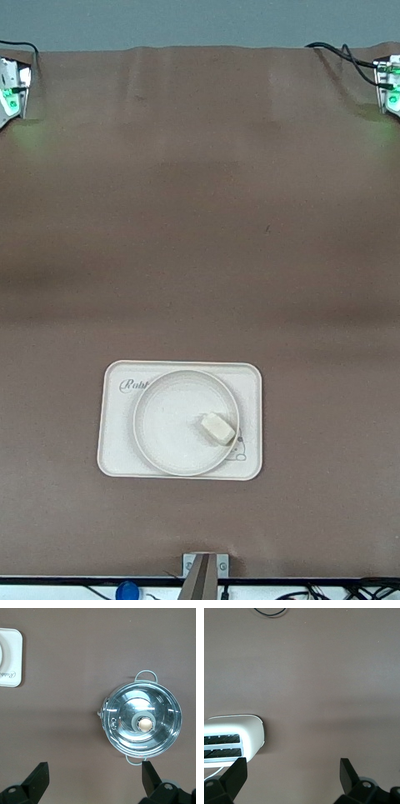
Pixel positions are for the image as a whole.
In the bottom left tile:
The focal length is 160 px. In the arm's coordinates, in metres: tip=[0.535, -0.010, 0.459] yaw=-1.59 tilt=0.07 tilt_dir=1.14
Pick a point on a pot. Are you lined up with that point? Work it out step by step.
Pot: at (142, 723)
Where the gripper would land: (108, 716)
Error right in the picture ≈ 0.095 m
Error up in the picture ≈ -0.011 m
Picture right, in the arm's axes = (cos(yaw), sin(yaw)) = (cos(-1.59), sin(-1.59)) = (-0.019, -1.000)
Picture up, in the arm's axes = (-sin(yaw), cos(yaw)) = (1.000, -0.019)
Move = error right × picture right + error up × picture up = 0.095 × (-0.019, -1.000) + (-0.011) × (1.000, -0.019) = (-0.013, -0.095) m
Target = tip + move = (0.535, -0.010) + (-0.013, -0.095) = (0.522, -0.105) m
Distance to move = √((-0.013)² + (-0.095)²) = 0.096 m
Lined up (within 0.02 m)? 0.096 ≥ 0.02, so no
